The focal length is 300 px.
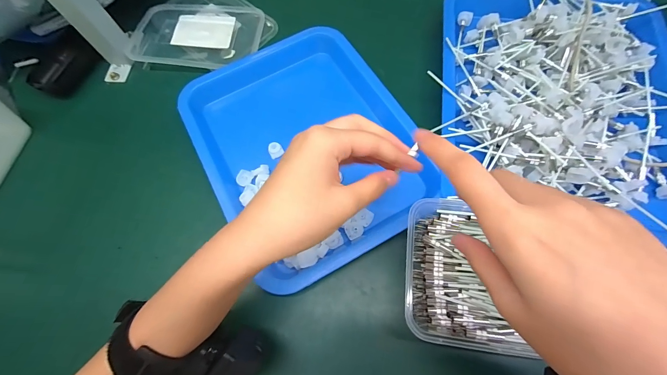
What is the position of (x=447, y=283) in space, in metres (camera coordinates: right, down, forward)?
(0.094, 0.079, 0.249)

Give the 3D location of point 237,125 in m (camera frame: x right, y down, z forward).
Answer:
(-0.123, -0.079, 0.384)

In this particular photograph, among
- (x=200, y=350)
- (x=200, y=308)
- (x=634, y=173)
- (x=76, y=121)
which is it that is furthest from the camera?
(x=76, y=121)

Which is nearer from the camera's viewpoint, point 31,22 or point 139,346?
point 139,346

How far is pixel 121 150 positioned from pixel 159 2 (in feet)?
0.783

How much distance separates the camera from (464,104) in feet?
1.121

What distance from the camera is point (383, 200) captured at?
0.320 m

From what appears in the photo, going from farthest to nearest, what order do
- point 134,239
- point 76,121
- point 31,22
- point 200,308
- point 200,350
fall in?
point 134,239 → point 76,121 → point 31,22 → point 200,350 → point 200,308

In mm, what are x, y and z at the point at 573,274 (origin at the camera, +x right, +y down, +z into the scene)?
(96, 35, 120)

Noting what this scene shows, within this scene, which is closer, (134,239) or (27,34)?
(27,34)

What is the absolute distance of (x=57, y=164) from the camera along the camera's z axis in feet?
1.375

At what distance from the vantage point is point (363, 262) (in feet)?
1.005

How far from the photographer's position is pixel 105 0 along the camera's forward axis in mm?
378

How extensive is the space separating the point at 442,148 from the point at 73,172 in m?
0.519

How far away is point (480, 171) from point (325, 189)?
8.8 cm

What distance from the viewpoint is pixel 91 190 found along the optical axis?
0.477m

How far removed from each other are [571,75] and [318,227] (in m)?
0.349

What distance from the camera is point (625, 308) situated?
0.111m

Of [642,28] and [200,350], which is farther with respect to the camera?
[642,28]

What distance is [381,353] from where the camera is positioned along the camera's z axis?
0.285m

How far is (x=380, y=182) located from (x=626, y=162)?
304mm

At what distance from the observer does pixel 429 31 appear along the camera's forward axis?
0.423 metres
